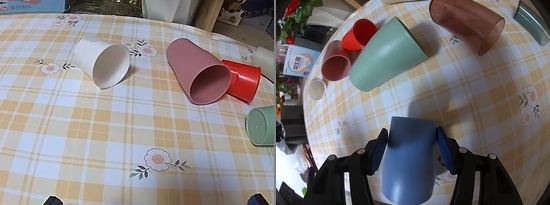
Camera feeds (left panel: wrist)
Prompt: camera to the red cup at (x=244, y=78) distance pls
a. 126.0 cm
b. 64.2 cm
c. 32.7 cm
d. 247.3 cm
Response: c

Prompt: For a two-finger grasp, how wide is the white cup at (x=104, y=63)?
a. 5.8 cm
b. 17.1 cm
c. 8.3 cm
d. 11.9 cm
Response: a

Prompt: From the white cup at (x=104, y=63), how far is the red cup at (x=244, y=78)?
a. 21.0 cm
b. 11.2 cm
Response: a

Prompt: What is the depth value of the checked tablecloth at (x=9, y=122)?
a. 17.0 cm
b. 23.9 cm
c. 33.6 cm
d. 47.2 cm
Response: b

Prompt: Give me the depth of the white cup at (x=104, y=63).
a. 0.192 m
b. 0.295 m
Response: b

